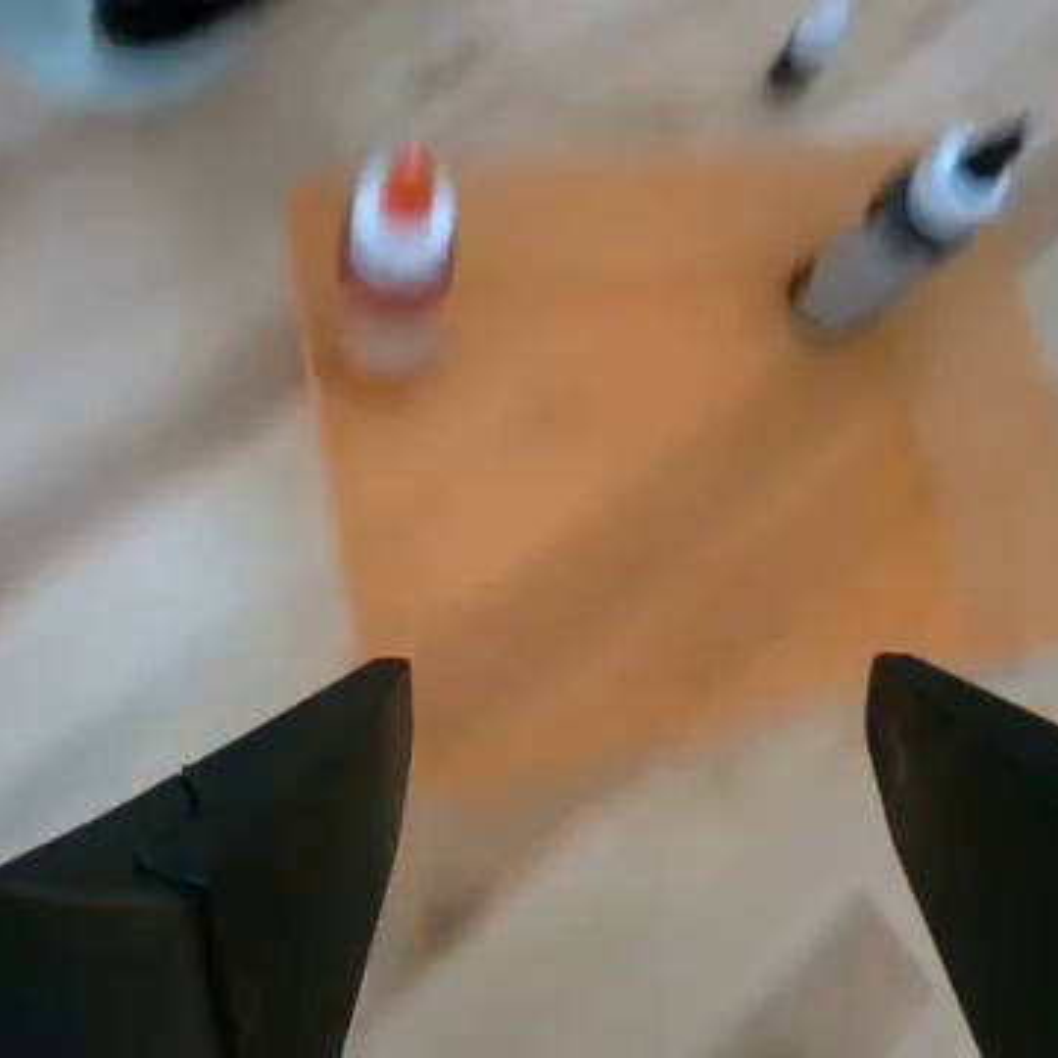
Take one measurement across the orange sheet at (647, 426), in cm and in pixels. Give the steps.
Real size ~ 25.7 cm
Endpoints: (336, 510), (1029, 325)
Apparent size = sqrt((1029 - 336)**2 + (510 - 325)**2) = 717 px
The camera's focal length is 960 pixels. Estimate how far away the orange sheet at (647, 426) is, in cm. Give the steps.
Distance = focal length * real size / apparent size = 960 * 25.7 / 717 = 34.4 cm
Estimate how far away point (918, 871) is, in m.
0.094
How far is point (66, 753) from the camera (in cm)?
29.5
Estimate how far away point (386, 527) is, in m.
0.335
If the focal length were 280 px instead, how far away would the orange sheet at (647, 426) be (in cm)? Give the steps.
Distance = focal length * real size / apparent size = 280 * 25.7 / 717 = 10.0 cm
